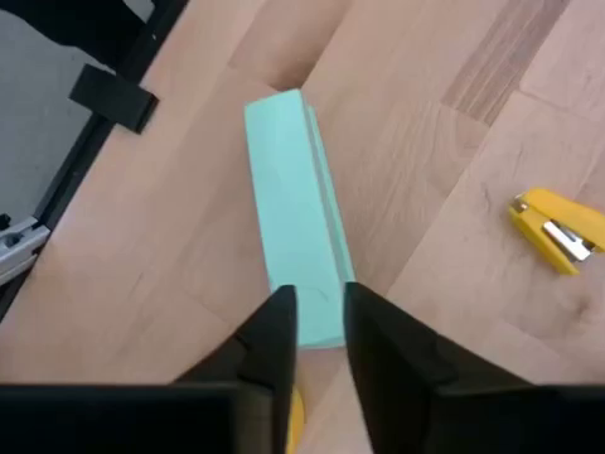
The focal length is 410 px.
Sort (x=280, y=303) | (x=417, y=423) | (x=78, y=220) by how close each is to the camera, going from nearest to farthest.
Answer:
(x=417, y=423) < (x=280, y=303) < (x=78, y=220)

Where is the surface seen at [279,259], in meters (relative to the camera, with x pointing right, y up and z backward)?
(-0.010, -0.013, -0.167)

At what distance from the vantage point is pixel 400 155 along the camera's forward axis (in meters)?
0.210

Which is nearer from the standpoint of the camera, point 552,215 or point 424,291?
point 552,215

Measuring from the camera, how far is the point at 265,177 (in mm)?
179

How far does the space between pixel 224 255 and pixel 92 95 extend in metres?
0.133

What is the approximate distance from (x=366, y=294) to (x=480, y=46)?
172mm

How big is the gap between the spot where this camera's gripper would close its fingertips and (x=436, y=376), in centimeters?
5.1

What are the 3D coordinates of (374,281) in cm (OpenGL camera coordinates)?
(3.6, -2.7, -20.5)

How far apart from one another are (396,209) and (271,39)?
0.120 m

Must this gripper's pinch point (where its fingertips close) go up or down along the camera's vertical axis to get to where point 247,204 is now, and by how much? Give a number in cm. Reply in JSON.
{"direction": "up", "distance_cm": 3.1}

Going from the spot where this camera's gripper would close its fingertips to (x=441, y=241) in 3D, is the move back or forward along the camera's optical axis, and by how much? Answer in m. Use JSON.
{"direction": "forward", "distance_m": 0.092}

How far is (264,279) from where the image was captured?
0.711 feet

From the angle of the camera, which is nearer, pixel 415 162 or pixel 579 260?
pixel 579 260

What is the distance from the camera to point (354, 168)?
0.214 metres

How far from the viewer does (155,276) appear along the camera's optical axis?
0.229m

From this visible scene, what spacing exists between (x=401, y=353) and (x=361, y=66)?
0.186 metres

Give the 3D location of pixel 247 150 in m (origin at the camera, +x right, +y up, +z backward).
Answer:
(-0.031, 0.043, -0.227)

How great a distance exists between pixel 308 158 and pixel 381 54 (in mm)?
84

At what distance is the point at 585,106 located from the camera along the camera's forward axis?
7.72 inches

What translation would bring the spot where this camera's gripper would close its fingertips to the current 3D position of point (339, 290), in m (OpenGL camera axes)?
(0.010, -0.005, -0.049)

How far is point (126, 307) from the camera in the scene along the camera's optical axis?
0.231 m

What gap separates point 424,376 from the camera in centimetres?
6.1

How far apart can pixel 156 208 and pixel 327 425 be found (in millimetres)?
149

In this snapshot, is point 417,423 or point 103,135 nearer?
point 417,423

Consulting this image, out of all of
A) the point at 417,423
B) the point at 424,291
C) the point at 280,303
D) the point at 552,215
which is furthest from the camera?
the point at 424,291

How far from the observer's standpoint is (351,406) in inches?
7.88
